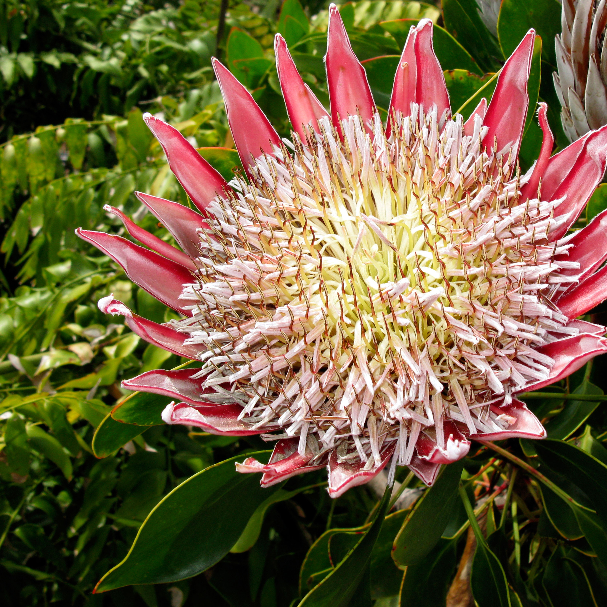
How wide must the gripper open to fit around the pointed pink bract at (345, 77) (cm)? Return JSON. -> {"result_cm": 1.6}
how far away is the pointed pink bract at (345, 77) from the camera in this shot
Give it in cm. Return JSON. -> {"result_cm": 29.4}
